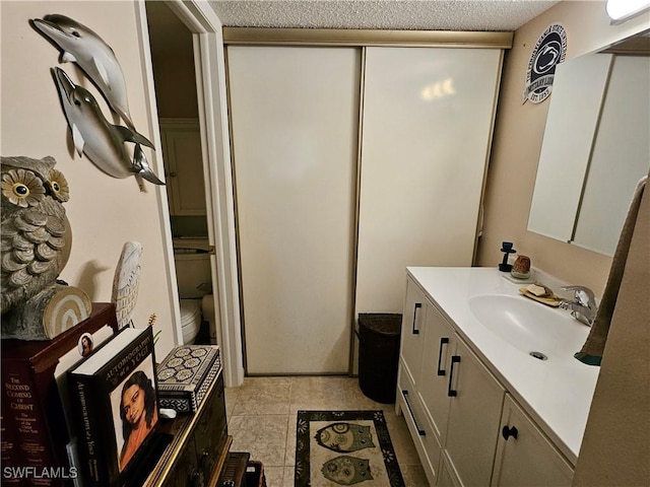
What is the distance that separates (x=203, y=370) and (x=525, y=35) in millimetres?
2115

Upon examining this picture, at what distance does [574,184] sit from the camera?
1.27 meters

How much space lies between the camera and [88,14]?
2.41 ft

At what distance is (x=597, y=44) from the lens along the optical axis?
1179mm

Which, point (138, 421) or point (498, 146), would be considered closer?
point (138, 421)

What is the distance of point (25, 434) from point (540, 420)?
96cm

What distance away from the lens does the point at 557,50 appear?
1.37 m

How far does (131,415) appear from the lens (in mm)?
556

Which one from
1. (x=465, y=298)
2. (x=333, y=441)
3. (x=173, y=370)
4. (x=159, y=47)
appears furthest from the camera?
(x=159, y=47)

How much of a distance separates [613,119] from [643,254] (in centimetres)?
111

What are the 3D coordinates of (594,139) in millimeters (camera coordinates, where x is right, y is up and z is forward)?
(1041, 402, 1179)

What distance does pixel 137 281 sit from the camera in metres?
0.70

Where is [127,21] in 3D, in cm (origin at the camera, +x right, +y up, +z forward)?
(-57, 64, 88)

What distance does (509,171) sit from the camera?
5.57 feet

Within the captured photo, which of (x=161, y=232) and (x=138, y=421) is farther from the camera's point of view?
(x=161, y=232)

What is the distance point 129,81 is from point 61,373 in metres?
0.81

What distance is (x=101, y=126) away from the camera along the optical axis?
722 millimetres

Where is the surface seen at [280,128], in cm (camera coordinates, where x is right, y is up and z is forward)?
(-26, 67, 178)

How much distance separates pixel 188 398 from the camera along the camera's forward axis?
0.75 meters

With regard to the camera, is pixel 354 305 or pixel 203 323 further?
pixel 203 323

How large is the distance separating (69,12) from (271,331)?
1.82 metres

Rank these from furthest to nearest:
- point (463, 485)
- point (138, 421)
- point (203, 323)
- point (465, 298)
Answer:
1. point (203, 323)
2. point (465, 298)
3. point (463, 485)
4. point (138, 421)

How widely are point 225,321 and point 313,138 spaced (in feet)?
4.13
